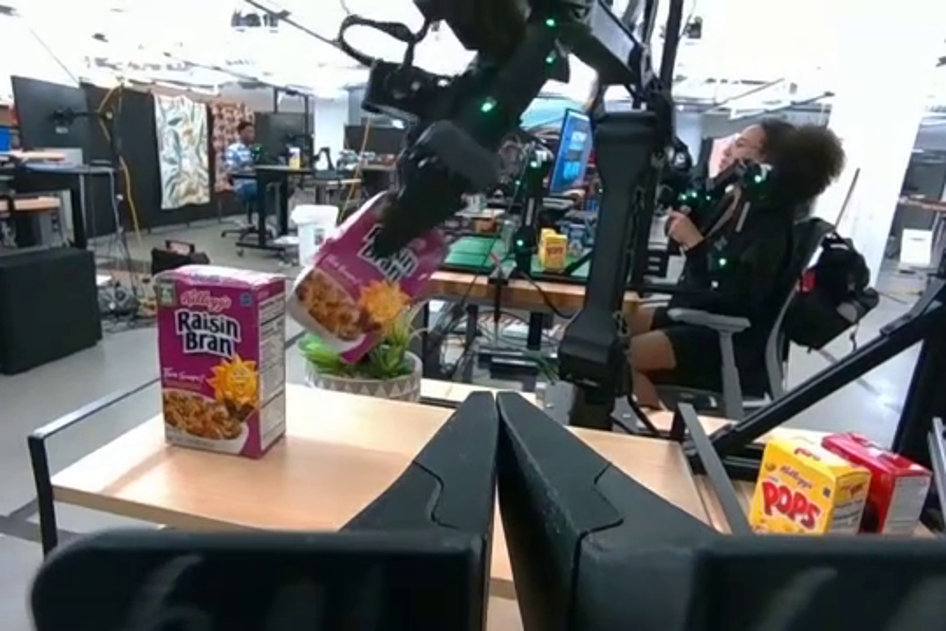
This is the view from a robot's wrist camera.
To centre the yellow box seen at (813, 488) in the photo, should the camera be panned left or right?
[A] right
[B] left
A

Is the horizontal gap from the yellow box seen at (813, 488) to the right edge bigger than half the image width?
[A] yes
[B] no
B

